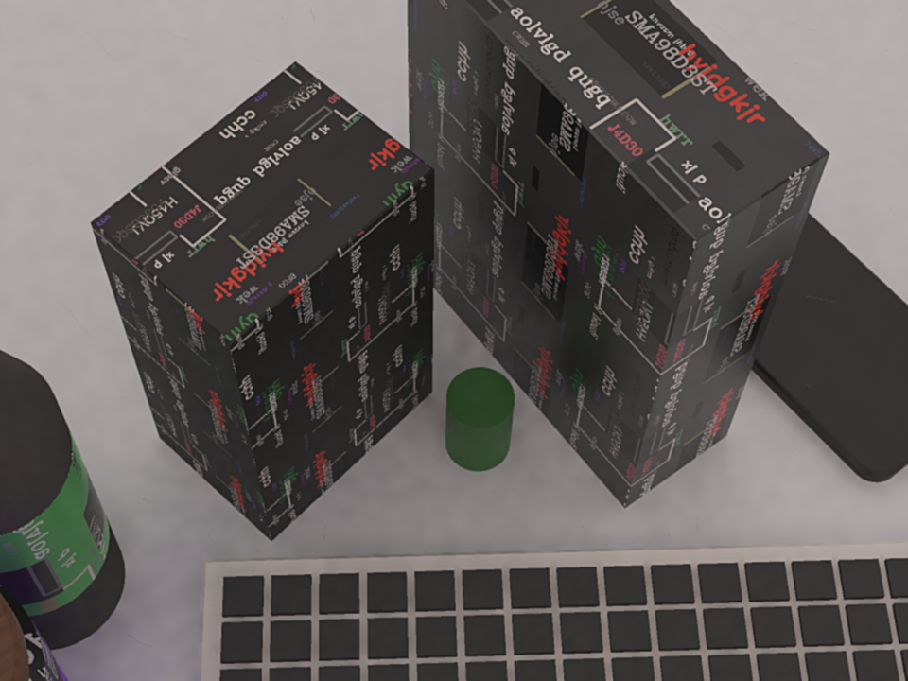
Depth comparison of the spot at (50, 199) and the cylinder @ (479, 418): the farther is the spot at (50, 199).
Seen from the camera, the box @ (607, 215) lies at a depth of 54.5 cm.
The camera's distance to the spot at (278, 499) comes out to 64.8 cm.
